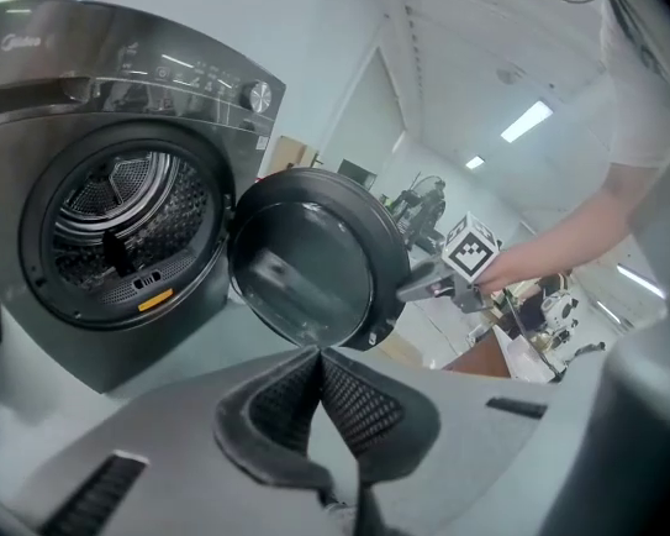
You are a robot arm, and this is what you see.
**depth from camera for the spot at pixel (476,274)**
Depth: 25.1 cm.

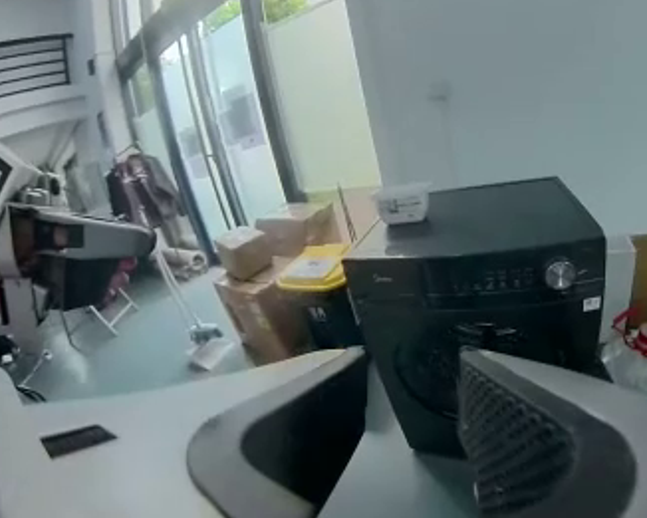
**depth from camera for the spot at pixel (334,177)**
Depth: 199.9 cm.

